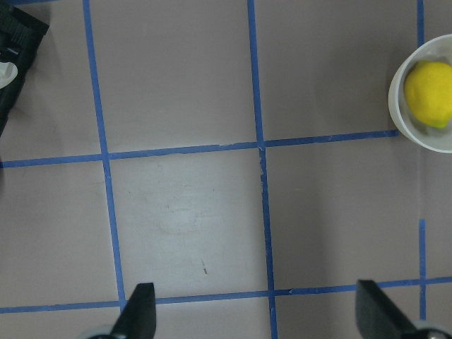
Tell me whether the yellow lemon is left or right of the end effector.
I'd say right.

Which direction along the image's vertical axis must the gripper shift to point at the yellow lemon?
Go up.

